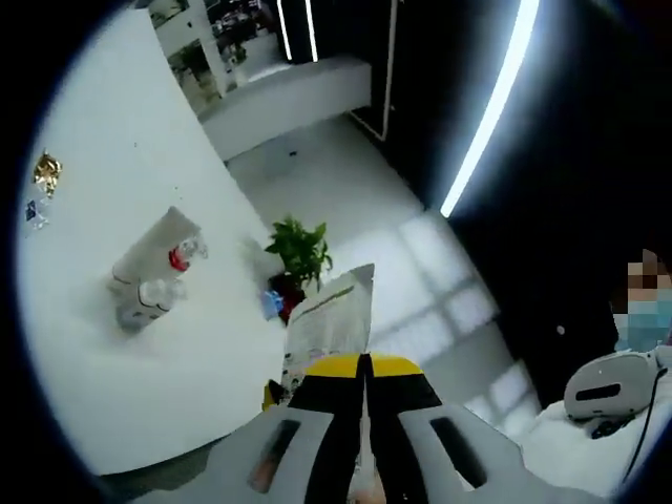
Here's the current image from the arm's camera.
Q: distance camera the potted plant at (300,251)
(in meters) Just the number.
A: 1.039
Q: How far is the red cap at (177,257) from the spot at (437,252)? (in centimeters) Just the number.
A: 256.9
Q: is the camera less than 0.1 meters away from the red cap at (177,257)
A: No.
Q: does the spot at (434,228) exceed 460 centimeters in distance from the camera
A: No.
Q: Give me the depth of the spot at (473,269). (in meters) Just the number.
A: 2.444
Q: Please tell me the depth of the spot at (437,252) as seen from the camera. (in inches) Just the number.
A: 98.6
